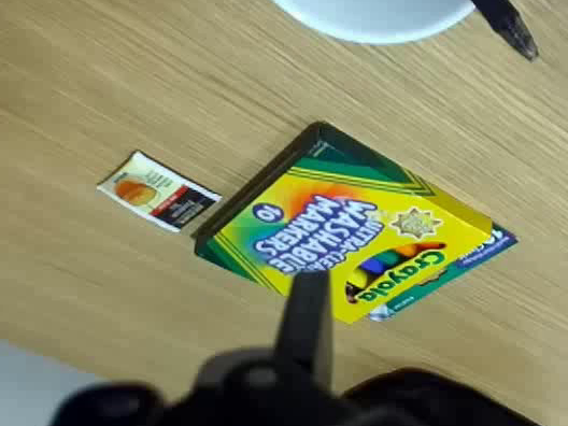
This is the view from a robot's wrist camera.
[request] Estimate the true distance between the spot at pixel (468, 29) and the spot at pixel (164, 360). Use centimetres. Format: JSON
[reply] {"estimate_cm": 47.4}
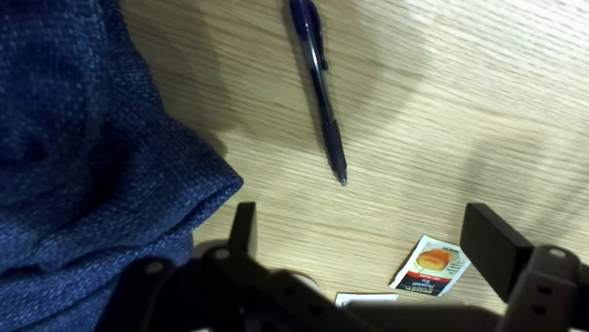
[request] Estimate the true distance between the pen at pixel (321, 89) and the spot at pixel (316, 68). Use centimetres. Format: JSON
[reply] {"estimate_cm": 1.4}
